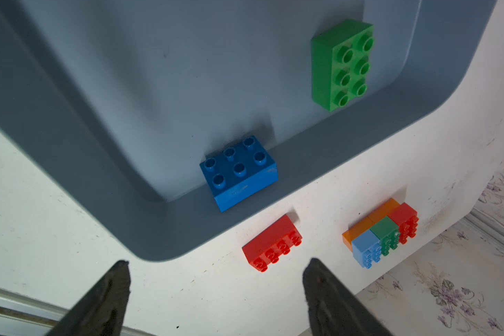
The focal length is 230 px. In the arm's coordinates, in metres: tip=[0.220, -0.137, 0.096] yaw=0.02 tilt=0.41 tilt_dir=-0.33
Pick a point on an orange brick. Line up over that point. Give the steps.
Orange brick: at (364, 224)
Going straight down, the gripper lands at: (172, 145)
Gap right in the picture ≈ 0.270 m
Gap up in the picture ≈ -0.206 m
Picture right, in the arm's axes = (cos(yaw), sin(yaw)) = (cos(0.02), sin(0.02)) = (1.000, 0.020)
Picture up, in the arm's axes = (-sin(yaw), cos(yaw)) = (-0.020, 1.000)
Move = gap right × picture right + gap up × picture up = 0.270 × (1.000, 0.020) + (-0.206) × (-0.020, 1.000) = (0.274, -0.201) m
Target = tip + move = (0.220, -0.137) + (0.274, -0.201) = (0.494, -0.338) m
Distance to move = √(0.274² + (-0.201)²) = 0.340 m
Lined up already (within 0.02 m)? 0.340 ≥ 0.02, so no
